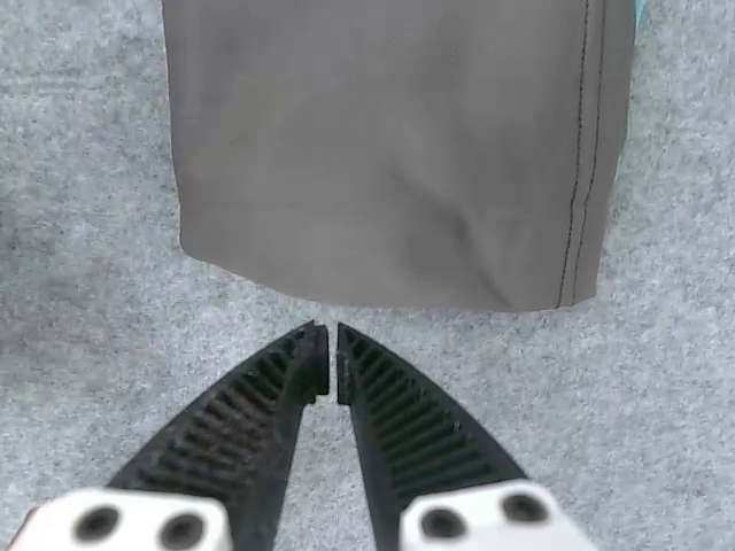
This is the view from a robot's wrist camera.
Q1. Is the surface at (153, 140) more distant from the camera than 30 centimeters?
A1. no

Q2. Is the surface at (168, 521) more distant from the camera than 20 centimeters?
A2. no

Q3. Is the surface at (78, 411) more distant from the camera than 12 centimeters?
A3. yes

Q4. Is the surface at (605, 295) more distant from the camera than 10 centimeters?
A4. yes

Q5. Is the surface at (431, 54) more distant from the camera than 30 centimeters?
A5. no

